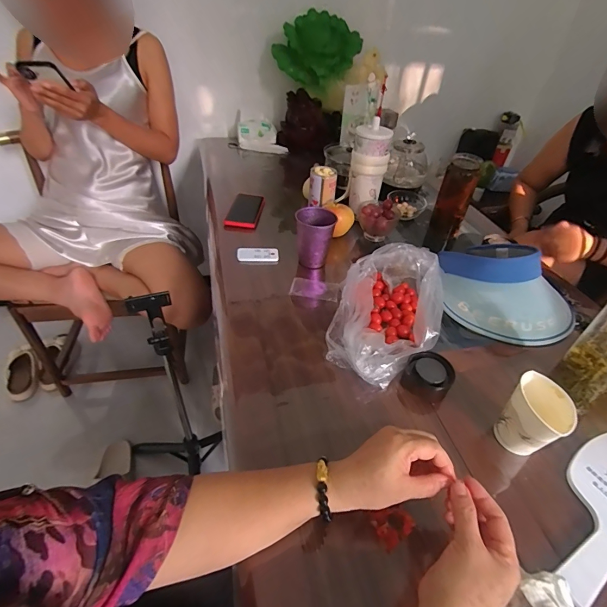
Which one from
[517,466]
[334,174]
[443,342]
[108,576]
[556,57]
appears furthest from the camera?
[556,57]

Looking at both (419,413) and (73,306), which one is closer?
(419,413)

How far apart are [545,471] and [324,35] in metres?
1.308

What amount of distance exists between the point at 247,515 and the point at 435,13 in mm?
1662

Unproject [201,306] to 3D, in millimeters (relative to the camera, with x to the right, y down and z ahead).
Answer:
(-269, 7, 944)

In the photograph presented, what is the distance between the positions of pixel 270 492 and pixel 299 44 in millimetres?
1284

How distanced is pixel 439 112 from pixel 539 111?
0.472 m

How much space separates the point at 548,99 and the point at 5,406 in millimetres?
2460

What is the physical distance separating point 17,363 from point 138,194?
2.586 feet

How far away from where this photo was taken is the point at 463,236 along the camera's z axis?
91.9 centimetres

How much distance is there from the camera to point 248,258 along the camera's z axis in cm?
74.9

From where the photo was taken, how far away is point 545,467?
45.9 cm

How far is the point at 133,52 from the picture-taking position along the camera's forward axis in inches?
38.52

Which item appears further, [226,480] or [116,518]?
[226,480]

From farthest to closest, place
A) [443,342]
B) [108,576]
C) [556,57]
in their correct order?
[556,57] > [443,342] > [108,576]

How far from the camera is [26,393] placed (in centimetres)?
127.5

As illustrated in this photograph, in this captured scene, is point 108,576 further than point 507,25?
No

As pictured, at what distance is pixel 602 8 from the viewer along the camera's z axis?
1.265 metres

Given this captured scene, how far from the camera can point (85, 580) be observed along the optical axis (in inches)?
11.30

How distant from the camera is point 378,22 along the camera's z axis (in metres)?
1.311

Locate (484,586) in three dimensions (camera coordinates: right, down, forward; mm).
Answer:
(144, 225, 277)

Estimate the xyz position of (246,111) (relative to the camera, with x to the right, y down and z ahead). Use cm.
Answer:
(-21.8, -75.0, 137.6)

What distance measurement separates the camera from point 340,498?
341 mm
